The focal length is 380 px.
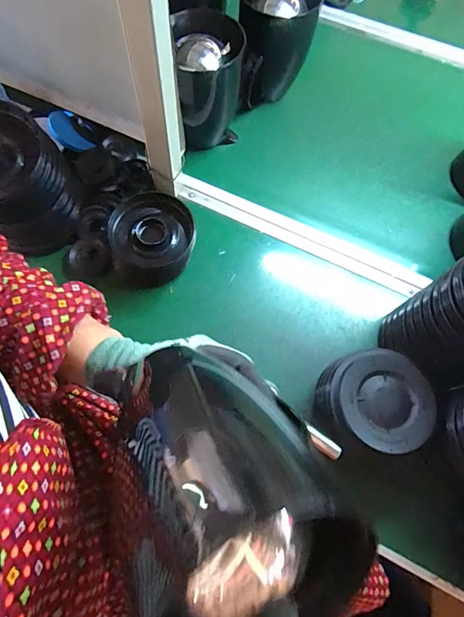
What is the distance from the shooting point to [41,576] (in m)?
0.26

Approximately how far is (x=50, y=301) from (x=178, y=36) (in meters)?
0.46

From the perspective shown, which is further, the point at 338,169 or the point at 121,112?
the point at 338,169

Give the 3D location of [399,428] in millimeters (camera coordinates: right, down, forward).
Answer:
(189, 133, 466)

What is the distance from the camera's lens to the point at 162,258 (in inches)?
21.06

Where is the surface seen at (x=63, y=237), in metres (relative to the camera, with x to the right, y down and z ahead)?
(-0.265, -0.114, 0.574)

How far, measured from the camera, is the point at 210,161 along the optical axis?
666 mm

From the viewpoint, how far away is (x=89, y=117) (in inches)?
23.55

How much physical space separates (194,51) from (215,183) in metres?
0.20

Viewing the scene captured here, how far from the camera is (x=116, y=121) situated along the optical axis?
0.60 metres

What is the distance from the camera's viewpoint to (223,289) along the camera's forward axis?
1.962 feet

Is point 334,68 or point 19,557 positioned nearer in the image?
point 19,557

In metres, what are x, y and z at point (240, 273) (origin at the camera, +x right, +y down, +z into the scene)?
(0.013, -0.058, 0.606)

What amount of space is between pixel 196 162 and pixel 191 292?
0.817ft

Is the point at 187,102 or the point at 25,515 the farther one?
the point at 187,102

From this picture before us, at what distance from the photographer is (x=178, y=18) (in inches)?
20.60

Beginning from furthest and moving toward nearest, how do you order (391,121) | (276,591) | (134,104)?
(391,121), (134,104), (276,591)

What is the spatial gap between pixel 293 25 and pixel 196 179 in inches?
10.97

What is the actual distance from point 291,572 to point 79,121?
0.66m

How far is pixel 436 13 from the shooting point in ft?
2.98

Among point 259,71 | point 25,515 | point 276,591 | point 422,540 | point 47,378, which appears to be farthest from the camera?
point 259,71

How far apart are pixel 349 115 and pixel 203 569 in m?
0.79

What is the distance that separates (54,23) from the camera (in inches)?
18.88
